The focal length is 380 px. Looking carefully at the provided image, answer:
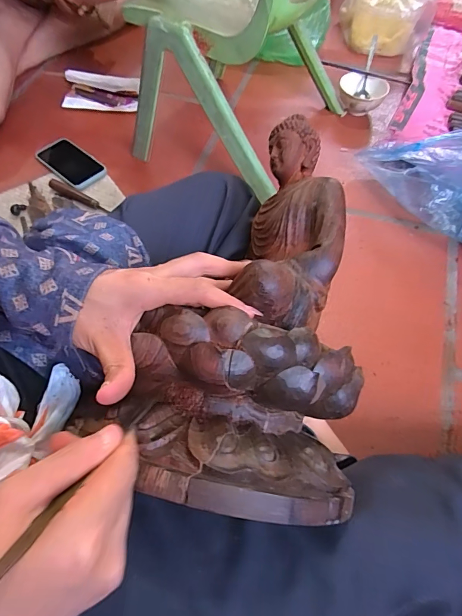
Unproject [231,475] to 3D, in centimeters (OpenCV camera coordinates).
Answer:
(0.1, 10.0, 22.7)

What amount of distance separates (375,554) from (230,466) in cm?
13.4

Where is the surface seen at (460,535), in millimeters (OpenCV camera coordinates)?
(173, 172, 288)

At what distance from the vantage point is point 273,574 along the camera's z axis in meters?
0.257

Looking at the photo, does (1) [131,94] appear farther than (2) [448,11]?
No

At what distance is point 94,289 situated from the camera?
251 mm

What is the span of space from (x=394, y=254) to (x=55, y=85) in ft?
2.916

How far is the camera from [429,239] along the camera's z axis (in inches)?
26.67

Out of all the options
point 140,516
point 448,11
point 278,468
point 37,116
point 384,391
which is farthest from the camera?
point 448,11

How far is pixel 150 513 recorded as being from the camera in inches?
10.84

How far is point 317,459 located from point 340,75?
86.8cm

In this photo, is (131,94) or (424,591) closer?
(424,591)

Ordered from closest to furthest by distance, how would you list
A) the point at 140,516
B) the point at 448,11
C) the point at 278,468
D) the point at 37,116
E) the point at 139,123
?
the point at 278,468 → the point at 140,516 → the point at 139,123 → the point at 37,116 → the point at 448,11

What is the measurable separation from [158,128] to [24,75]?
403 mm

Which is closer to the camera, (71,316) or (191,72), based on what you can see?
(71,316)

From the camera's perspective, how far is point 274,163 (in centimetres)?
40.1

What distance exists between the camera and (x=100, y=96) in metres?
0.904

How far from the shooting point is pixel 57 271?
25.6 centimetres

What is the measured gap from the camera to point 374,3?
0.888 meters

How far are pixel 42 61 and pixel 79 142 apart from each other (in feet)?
1.057

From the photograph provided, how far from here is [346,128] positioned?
837 mm

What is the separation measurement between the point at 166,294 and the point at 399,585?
261 mm

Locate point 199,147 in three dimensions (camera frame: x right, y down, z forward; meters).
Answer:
(-0.066, -0.338, 0.797)
